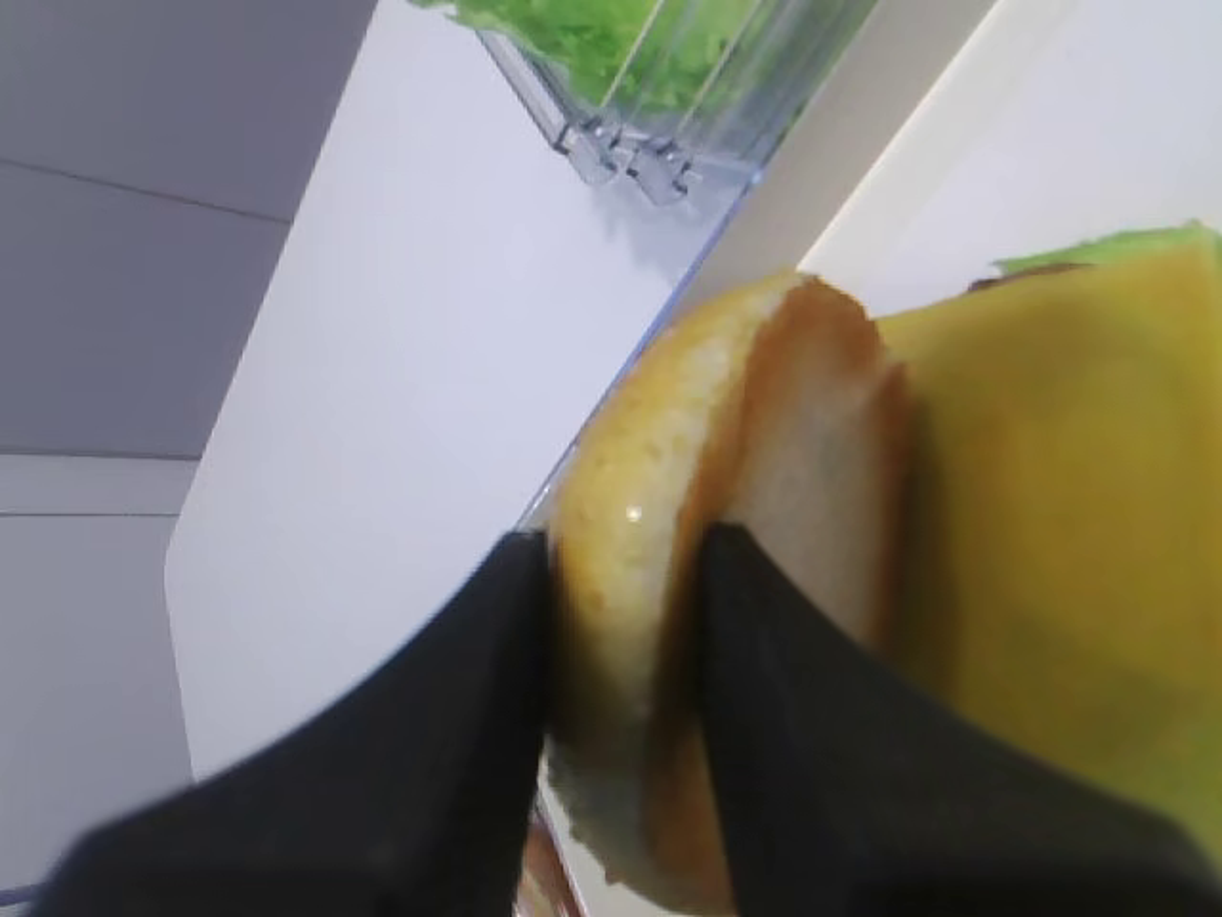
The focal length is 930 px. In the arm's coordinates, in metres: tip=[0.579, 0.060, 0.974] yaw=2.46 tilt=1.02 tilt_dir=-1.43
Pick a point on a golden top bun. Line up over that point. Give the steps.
Golden top bun: pixel (659, 478)
Where the gripper would land: (968, 634)
Gap right in the picture ≈ 0.014 m (measured in the arm's xy plane; from this camera angle, the point appears left of the landing spot)
Gap up in the picture ≈ 0.018 m
Picture right, in the arm's axes = (cos(yaw), sin(yaw)) = (cos(2.46), sin(2.46)) = (-0.777, 0.630)
Picture up, in the arm's axes = (-sin(yaw), cos(yaw)) = (-0.630, -0.777)
Move = gap right * picture right + gap up * picture up = 0.014 * (-0.777, 0.630) + 0.018 * (-0.630, -0.777) = (-0.022, -0.005) m
New position = tip + move = (0.579, 0.060) + (-0.022, -0.005) = (0.557, 0.055) m
Distance to move = sqrt((-0.022)^2 + (-0.005)^2) = 0.023 m
Already lined up (within 0.02 m)? 0.023 >= 0.02, so no
